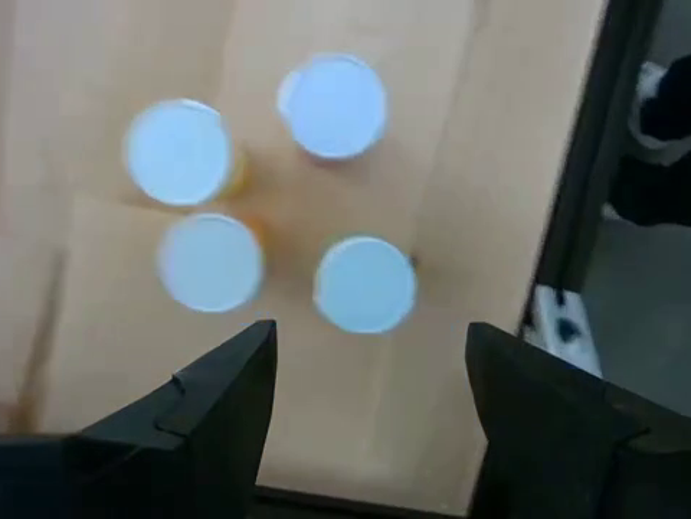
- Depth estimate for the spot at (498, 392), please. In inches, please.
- approximately 3.5 in
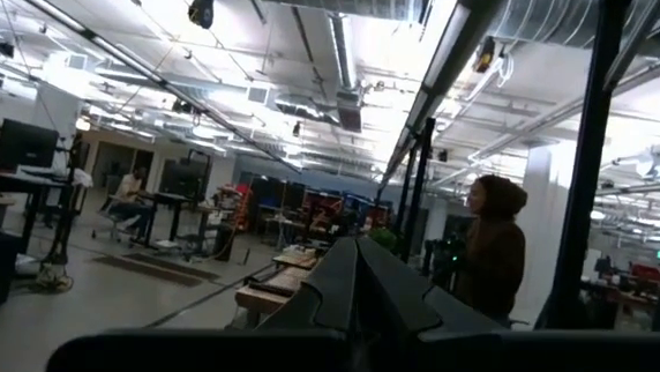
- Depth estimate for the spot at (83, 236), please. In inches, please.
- approximately 207.9 in
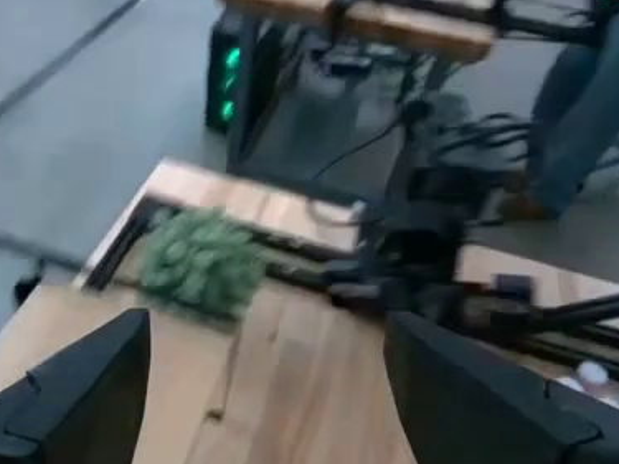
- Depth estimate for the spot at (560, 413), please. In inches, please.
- approximately 2.7 in
